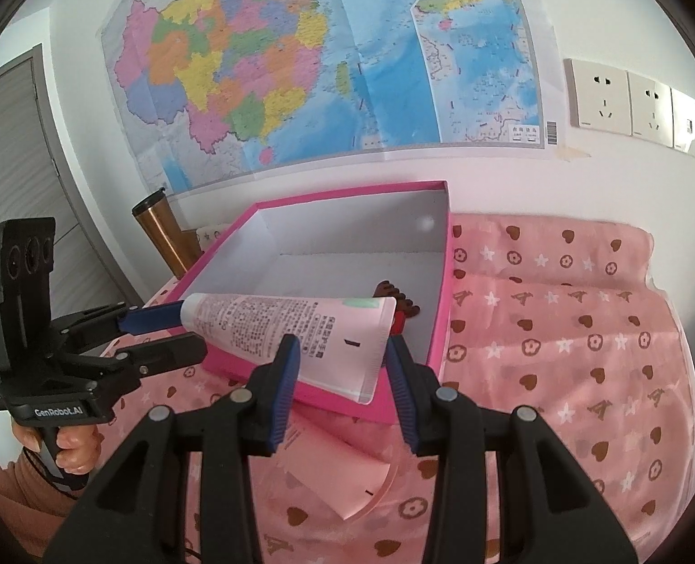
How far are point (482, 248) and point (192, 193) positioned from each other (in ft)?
1.974

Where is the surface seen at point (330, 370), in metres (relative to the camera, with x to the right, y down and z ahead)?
(-0.008, 0.041, 0.124)

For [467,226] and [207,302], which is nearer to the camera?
[207,302]

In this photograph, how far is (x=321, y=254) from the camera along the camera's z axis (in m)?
0.442

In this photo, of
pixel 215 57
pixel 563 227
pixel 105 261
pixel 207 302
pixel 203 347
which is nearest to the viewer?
pixel 203 347

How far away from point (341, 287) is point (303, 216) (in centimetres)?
12.1

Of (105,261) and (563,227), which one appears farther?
(105,261)

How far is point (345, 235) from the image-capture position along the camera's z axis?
401 millimetres

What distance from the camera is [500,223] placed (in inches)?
12.07

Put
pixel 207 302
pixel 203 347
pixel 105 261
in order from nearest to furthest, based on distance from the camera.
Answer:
pixel 203 347, pixel 207 302, pixel 105 261

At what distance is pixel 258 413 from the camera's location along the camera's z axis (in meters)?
0.073

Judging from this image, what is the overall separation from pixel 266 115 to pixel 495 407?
0.467 meters

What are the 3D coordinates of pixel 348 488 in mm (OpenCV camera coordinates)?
(2, 161, 173)

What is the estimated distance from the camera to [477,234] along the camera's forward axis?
0.326 m

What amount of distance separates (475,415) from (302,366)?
0.084m

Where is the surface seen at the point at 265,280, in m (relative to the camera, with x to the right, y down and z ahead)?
(-0.129, -0.002, 0.430)

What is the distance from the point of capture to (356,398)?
119 mm

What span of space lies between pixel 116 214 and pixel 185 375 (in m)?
1.051

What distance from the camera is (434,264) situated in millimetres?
349

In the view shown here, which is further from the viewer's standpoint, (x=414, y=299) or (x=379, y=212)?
(x=379, y=212)

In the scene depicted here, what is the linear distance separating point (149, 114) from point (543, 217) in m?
0.791

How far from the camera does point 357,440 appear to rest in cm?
21.6

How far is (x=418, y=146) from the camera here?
31.0 cm
